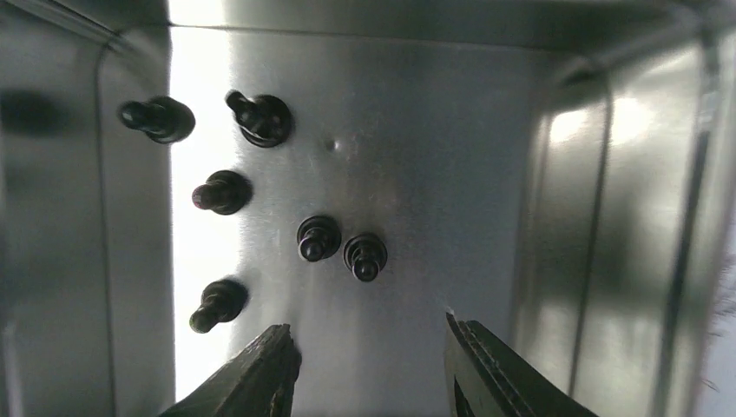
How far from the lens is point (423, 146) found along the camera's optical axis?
0.434ft

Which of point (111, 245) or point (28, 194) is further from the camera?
point (111, 245)

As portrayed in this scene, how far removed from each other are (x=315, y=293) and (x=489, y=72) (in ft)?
0.33

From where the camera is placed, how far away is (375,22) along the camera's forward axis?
125 millimetres

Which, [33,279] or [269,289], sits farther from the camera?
[269,289]

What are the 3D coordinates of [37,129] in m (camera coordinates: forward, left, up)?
(0.105, 0.095, 0.024)

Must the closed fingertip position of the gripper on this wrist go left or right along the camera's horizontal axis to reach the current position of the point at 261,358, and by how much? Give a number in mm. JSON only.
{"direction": "left", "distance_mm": 23}

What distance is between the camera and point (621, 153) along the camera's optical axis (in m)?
0.13

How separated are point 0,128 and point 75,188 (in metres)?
0.03

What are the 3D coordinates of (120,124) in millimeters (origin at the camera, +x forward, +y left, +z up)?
(128, 86, 30)

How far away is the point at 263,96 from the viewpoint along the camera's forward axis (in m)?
0.12

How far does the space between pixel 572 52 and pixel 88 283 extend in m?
0.19

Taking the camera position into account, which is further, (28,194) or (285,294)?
(285,294)

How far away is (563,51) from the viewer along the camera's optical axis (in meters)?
0.13

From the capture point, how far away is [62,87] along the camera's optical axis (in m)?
0.11

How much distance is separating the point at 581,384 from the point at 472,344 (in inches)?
3.79

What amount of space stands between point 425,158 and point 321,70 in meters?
0.05

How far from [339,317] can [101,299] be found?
3.43 inches

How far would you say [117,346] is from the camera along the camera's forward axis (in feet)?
0.46

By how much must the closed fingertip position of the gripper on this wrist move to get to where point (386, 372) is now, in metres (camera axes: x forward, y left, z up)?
(0.049, -0.005, -0.028)

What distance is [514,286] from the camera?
0.14 metres

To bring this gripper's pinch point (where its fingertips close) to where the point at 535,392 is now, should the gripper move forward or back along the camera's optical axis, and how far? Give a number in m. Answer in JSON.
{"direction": "back", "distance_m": 0.036}

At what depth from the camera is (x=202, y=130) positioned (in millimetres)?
129

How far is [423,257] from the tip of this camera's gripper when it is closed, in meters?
0.05

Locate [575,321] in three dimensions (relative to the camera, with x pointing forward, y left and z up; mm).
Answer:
(144, -80, -43)
